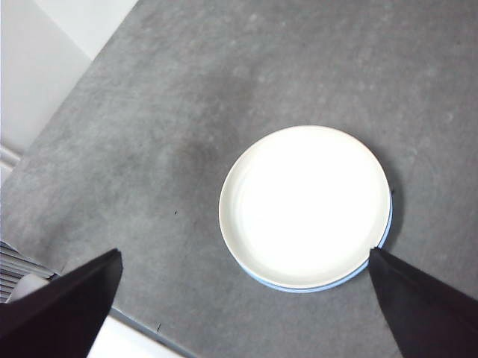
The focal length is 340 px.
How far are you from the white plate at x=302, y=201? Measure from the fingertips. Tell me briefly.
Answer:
31.3 cm from the fingertips.
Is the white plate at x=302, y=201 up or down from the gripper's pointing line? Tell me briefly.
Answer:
It's down.
